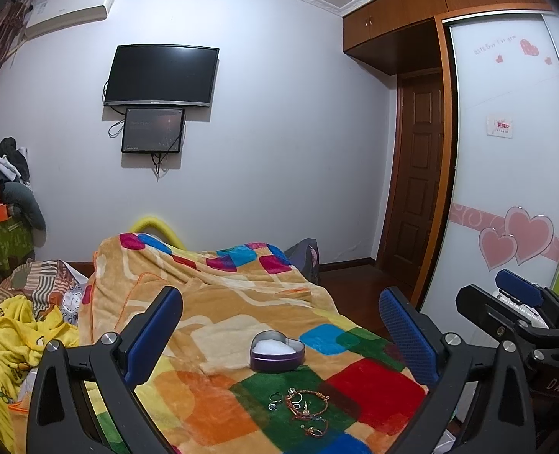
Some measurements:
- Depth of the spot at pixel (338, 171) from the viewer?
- 1.93 meters
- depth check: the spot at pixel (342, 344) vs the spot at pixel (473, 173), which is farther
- the spot at pixel (473, 173)
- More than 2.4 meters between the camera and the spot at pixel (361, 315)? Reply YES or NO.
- NO
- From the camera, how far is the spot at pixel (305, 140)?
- 1.73 meters
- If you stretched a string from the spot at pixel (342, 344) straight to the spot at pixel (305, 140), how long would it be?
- 1.58 meters
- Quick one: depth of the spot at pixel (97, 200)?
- 1.22 meters
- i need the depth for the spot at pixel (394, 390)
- 0.30 meters
